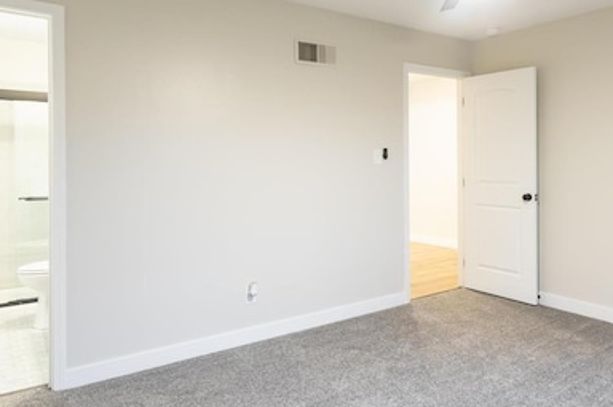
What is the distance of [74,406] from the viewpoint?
9.23 feet

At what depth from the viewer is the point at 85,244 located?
3031 millimetres

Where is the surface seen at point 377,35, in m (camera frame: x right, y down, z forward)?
(0.62, -1.45, 4.03)

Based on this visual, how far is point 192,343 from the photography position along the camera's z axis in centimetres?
340

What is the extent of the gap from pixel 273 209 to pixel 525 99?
2423mm

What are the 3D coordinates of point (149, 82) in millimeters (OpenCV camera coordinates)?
(-982, -779, 3154)

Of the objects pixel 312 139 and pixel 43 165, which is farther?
pixel 43 165

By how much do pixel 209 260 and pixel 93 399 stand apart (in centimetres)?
101

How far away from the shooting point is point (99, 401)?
2.85 meters

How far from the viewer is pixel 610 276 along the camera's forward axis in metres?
3.66

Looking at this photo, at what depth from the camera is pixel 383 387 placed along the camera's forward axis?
2801 millimetres

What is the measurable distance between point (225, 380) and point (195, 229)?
3.23 feet

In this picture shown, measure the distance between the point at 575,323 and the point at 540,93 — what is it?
1975 millimetres

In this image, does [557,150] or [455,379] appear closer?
[455,379]

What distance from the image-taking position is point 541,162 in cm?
410

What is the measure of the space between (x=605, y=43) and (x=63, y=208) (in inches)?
158

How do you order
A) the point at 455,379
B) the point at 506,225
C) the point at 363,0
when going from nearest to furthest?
the point at 455,379 → the point at 363,0 → the point at 506,225

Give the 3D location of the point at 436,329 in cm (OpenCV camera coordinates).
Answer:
(101, 96, 368)

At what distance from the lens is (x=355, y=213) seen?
4057 millimetres

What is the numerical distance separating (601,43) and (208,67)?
306cm

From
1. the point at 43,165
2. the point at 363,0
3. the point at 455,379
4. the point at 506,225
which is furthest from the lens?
the point at 43,165

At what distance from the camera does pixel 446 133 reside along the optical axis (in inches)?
274

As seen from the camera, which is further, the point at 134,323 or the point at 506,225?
the point at 506,225
